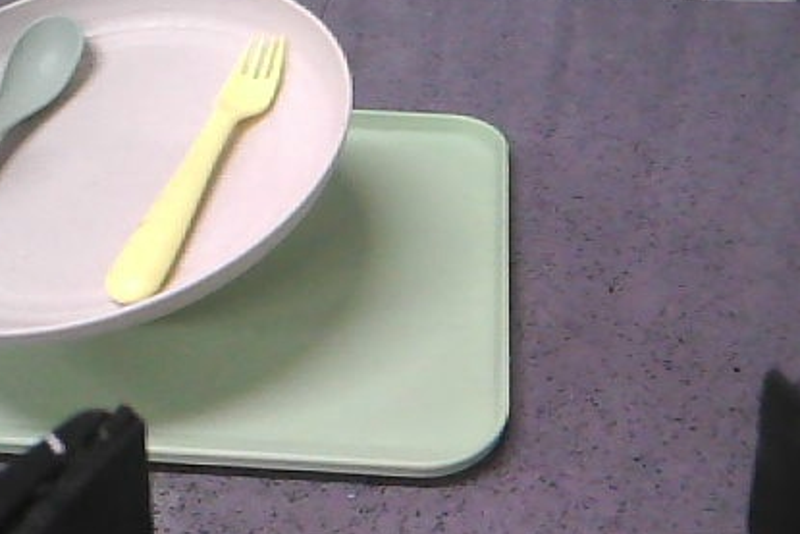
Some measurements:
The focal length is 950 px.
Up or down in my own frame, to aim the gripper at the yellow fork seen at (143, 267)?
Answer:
Down.
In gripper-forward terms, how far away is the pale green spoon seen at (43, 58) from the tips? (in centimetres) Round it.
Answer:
Roughly 36 cm.
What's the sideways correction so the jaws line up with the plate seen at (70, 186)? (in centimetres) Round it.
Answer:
17 cm to the left.
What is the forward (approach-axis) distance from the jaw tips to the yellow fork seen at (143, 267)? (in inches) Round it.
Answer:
Roughly 10 in.
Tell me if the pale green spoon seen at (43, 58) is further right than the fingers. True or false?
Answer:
False.
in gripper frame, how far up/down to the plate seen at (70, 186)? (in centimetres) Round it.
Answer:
7 cm down.
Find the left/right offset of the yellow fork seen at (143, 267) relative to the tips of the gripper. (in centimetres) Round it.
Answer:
12 cm to the left.
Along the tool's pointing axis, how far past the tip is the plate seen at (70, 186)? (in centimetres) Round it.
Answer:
Roughly 31 cm.
